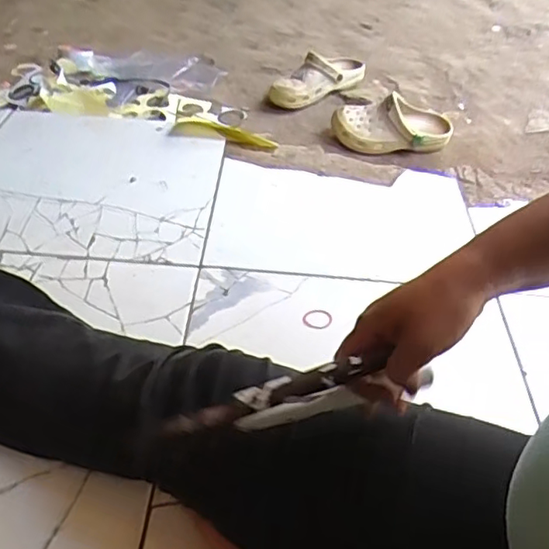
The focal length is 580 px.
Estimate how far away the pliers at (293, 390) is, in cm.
38.3
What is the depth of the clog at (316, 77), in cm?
129.5
